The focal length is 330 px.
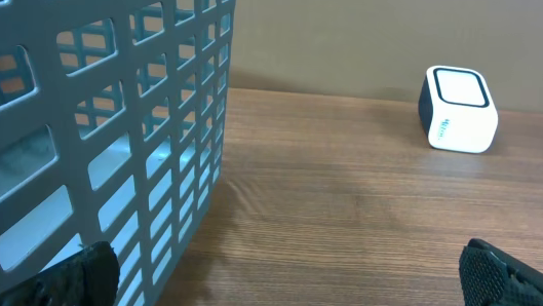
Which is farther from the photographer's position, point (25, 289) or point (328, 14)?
point (328, 14)

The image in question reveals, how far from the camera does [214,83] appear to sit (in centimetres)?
25.9

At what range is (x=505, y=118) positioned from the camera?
562mm

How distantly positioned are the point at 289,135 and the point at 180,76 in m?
0.304

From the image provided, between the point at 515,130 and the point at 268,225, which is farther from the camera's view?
the point at 515,130

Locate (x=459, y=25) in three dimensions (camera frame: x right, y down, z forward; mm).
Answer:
(313, -213, 526)

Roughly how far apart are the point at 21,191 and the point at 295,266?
0.236m

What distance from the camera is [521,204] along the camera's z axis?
37.4 centimetres

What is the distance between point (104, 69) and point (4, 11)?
1.60 inches

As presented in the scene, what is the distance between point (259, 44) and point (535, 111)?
53.2 centimetres

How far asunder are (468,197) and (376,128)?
0.174m

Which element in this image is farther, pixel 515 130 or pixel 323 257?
pixel 515 130

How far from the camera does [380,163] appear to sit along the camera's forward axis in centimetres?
43.5

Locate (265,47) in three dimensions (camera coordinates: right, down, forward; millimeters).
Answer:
(-10, -188, 589)

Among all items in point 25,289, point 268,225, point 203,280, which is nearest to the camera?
point 25,289

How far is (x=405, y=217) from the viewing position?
1.157 feet

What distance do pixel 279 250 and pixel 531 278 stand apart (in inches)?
10.06

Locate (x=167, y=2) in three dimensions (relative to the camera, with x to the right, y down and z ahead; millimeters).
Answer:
(-49, -72, 158)

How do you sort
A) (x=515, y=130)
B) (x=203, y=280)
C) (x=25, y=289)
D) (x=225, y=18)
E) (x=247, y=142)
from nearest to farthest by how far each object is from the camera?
1. (x=25, y=289)
2. (x=225, y=18)
3. (x=203, y=280)
4. (x=247, y=142)
5. (x=515, y=130)

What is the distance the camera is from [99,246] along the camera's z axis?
0.294 ft

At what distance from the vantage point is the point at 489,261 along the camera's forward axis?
79 mm

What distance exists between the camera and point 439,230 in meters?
0.337

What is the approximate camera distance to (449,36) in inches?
21.20
